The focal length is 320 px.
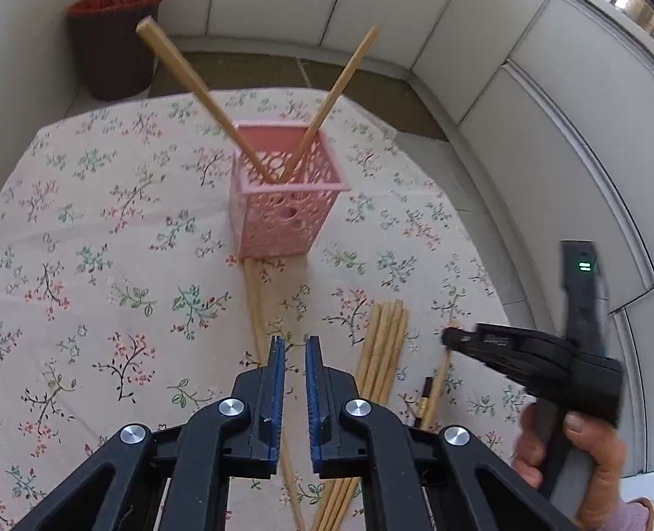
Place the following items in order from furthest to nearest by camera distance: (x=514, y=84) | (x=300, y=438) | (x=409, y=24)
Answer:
(x=409, y=24)
(x=514, y=84)
(x=300, y=438)

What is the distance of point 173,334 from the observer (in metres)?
0.230

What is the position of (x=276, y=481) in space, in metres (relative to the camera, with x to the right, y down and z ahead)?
(-0.035, 0.167, 0.202)

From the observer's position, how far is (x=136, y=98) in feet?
2.237

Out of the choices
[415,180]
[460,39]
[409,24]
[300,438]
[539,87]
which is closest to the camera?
[300,438]

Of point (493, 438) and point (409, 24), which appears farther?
point (409, 24)

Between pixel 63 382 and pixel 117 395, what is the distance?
0.052 m

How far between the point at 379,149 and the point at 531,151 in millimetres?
581

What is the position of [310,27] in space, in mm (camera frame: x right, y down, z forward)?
(-37, -827, 876)

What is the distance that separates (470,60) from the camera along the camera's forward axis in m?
0.819

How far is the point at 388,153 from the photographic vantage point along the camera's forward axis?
43.1 centimetres

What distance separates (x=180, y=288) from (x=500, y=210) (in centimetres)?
92.6

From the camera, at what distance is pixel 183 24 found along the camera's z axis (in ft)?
2.394

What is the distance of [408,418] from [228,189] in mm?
287

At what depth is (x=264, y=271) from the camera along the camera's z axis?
0.284m

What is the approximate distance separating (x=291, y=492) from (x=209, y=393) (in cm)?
10.4

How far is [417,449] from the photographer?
67mm

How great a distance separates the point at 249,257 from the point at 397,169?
25.9cm

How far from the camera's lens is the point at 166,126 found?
1.045 feet

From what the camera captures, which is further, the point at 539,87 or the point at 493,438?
the point at 539,87

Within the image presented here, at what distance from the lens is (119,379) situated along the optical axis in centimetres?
19.6

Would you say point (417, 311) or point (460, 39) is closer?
point (417, 311)

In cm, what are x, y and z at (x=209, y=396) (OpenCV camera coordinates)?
(-8.9, 10.1, 21.7)
